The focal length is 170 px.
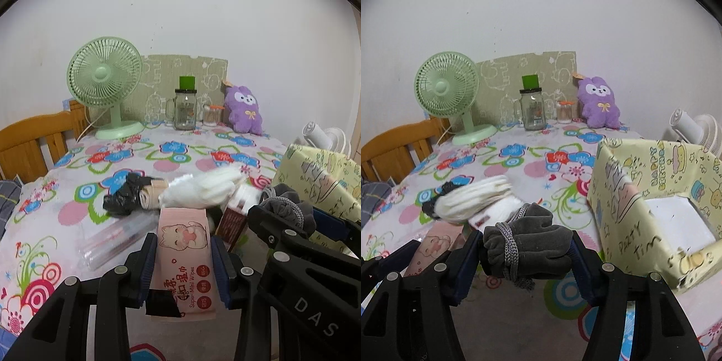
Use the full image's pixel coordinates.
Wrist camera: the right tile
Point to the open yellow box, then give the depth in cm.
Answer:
(623, 200), 11.9 cm

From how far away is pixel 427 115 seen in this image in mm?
609

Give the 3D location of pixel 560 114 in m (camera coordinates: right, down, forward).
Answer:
(0.073, -0.239, 0.584)

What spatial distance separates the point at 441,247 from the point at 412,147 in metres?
0.84

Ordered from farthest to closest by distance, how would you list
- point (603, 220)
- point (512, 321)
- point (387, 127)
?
point (387, 127) > point (603, 220) > point (512, 321)

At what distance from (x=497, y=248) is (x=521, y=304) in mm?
88

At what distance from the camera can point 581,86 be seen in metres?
0.54

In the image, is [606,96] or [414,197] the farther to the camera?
[606,96]

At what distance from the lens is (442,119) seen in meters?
0.60

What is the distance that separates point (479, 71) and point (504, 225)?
67.6 cm

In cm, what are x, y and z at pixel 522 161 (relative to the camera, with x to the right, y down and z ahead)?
(-3.9, -4.0, 36.6)

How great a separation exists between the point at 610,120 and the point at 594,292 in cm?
55.6

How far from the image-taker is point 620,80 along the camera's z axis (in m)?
0.56

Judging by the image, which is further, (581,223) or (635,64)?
(635,64)

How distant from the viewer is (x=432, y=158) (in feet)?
1.53

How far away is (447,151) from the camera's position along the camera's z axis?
0.50 metres

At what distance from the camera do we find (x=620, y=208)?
121 millimetres

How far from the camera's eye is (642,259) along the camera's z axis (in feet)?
0.28
